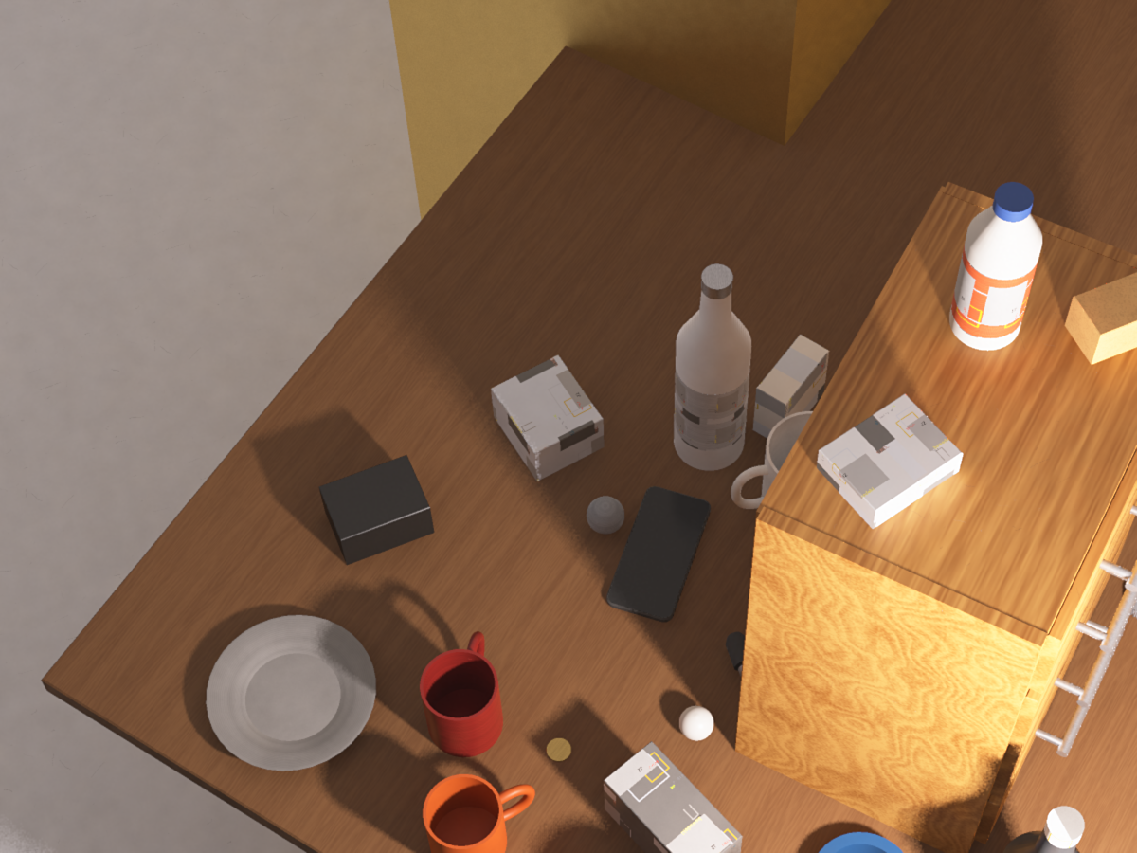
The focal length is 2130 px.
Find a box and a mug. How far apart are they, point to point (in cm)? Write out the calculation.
Box: pixel (548, 417), depth ≈ 225.1 cm
Mug: pixel (462, 700), depth ≈ 214.1 cm
Difference across the image ≈ 29.8 cm
Depth difference = 225.1 − 214.1 = 11.0 cm
Total distance = √(difference across the image² + depth difference²) = √(29.8² + 11.0²) = 31.8 cm
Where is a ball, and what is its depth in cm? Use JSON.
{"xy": [605, 515], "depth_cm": 221.1}
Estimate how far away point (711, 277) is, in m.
2.04
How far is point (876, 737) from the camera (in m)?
1.92
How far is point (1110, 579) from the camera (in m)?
2.20
